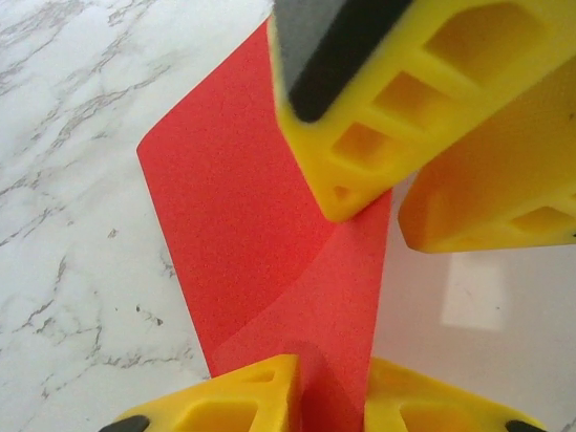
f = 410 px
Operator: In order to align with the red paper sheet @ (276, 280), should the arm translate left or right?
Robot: left
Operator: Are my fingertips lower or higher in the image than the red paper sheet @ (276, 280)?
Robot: lower
